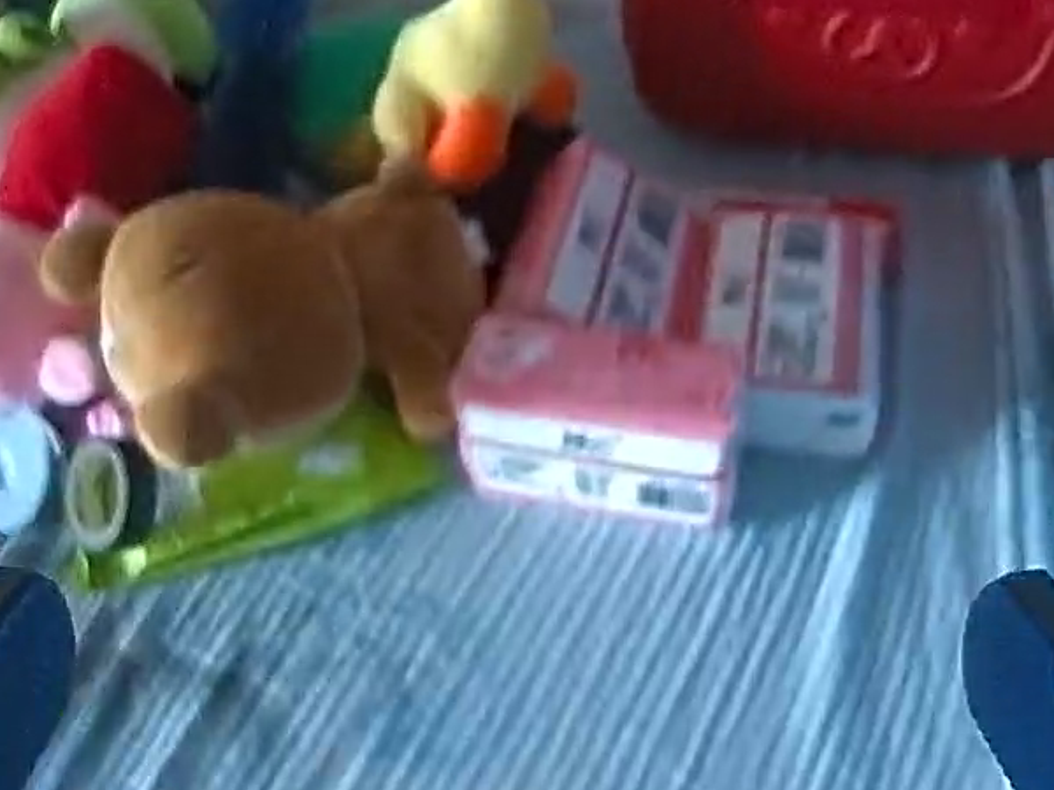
Q: Sweeping your eyes across this photo in one direction, from which side, right or left, should you start so that the yellow duck plush near column 468, row 65 is seen before the brown plush bear near column 243, row 309?
A: right
Q: A point further along the ray from the brown plush bear near column 243, row 309 past the yellow duck plush near column 468, row 65 lies on which side of the yellow duck plush near column 468, row 65, right or left?
A: right
Q: If you rotated this photo by 180 degrees, would the yellow duck plush near column 468, row 65 be the lower of the two, compared with the green packet near column 262, row 501?
A: yes
Q: If a crop mistakenly cut the green packet near column 262, row 501 out of the photo, which half was kept, left or right?
A: right
